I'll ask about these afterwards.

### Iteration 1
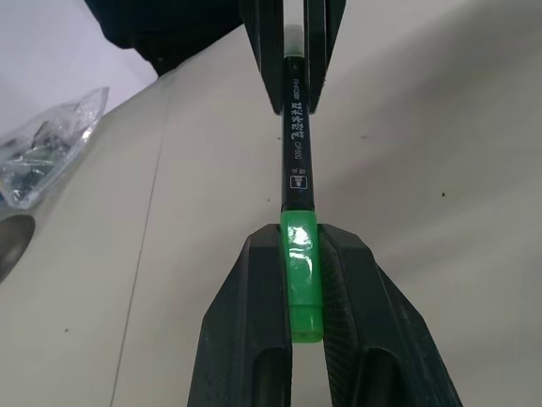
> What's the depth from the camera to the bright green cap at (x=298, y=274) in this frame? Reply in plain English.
Around 3.4 inches.
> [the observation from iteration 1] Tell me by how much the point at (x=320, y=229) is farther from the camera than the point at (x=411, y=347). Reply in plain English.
Something like 1.3 inches.

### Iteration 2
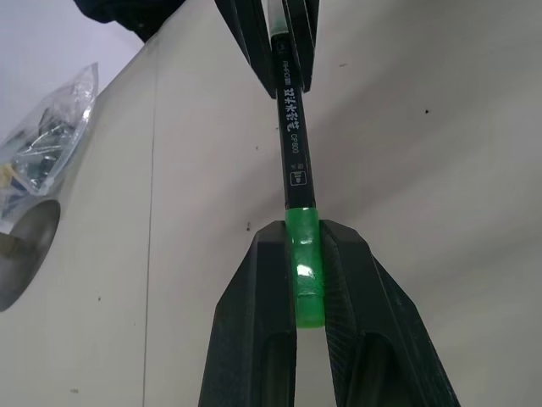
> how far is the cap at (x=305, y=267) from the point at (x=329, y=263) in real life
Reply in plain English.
Roughly 0.3 inches.
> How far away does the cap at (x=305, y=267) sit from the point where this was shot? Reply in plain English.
I'd estimate 3.5 inches.
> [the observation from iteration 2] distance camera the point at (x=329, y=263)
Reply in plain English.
It's roughly 3.3 inches from the lens.
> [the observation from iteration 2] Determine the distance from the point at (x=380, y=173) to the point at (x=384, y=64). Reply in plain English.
Close to 3.0 inches.
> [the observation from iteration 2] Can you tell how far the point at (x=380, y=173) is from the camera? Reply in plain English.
It's roughly 6.6 inches from the lens.
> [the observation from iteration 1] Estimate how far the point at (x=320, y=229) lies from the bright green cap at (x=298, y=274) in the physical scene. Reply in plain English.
Estimated: 0.6 inches.
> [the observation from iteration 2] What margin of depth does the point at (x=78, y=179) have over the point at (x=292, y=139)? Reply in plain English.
15.4 inches behind.
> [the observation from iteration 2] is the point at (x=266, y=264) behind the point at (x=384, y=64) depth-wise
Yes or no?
no
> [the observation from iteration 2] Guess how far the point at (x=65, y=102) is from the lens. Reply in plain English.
Looks like 20.8 inches.
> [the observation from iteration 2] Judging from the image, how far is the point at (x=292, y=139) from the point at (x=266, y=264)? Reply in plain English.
approx 2.0 inches
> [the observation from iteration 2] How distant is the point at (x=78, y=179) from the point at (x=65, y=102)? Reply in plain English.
Roughly 5.3 inches.
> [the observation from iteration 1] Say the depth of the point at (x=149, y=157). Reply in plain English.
I'd estimate 17.7 inches.
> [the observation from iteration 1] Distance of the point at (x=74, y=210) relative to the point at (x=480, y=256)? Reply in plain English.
Roughly 18.0 inches in a straight line.
